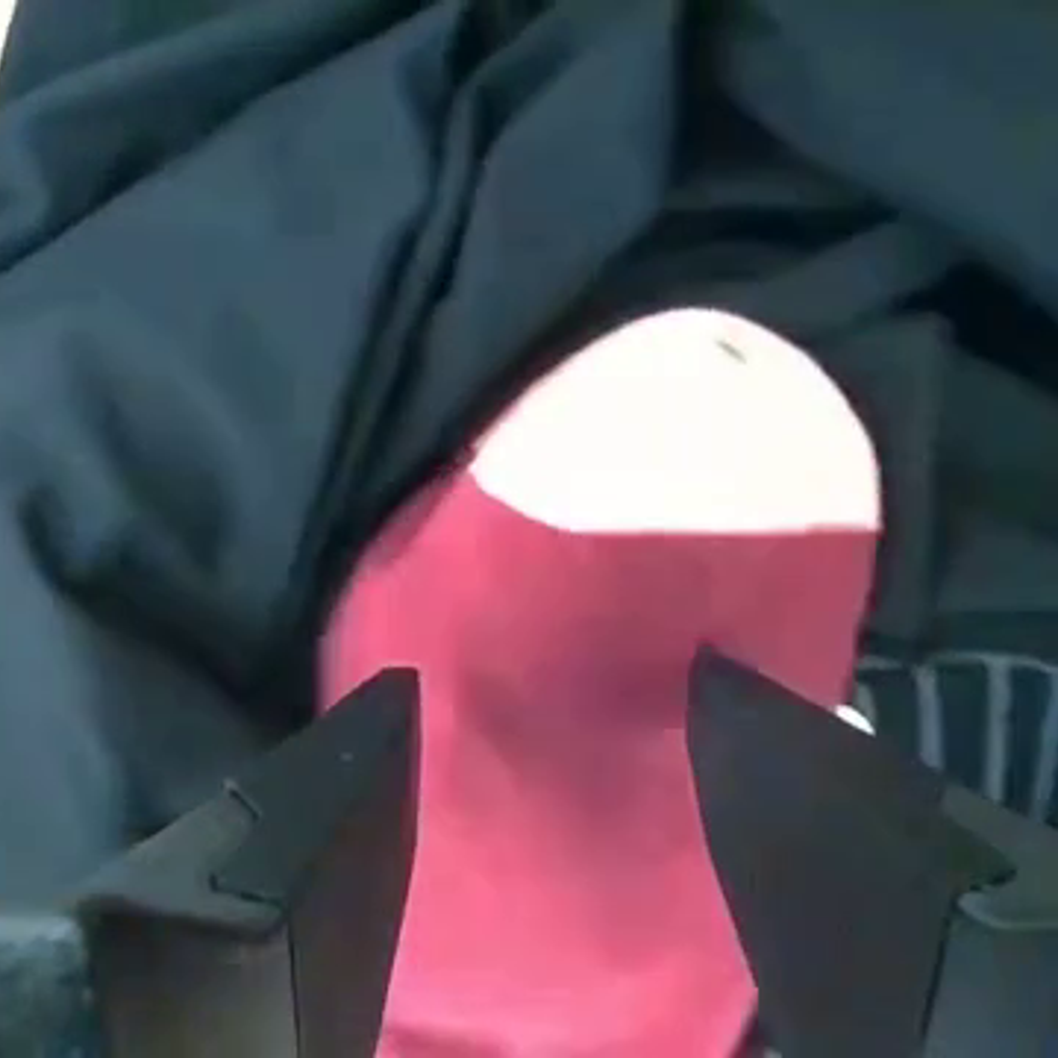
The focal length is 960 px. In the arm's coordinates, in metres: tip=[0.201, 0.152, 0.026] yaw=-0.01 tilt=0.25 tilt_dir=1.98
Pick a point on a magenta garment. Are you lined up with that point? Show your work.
Magenta garment: pixel (562, 768)
Going straight down, the gripper lands at: (573, 684)
Offset right in the picture ≈ -0.001 m
Offset up in the picture ≈ -0.011 m
Picture right, in the arm's axes = (cos(yaw), sin(yaw)) = (cos(-0.01), sin(-0.01)) = (1.000, -0.010)
Picture up, in the arm's axes = (-sin(yaw), cos(yaw)) = (0.010, 1.000)
Move = offset right × picture right + offset up × picture up = -0.001 × (1.000, -0.010) + (-0.011) × (0.010, 1.000) = (-0.001, -0.011) m
Goal = tip + move = (0.201, 0.152) + (-0.001, -0.011) = (0.200, 0.141) m
Distance to move = √((-0.001)² + (-0.011)²) = 0.011 m
Lined up (within 0.02 m)? 0.011 < 0.02, so yes
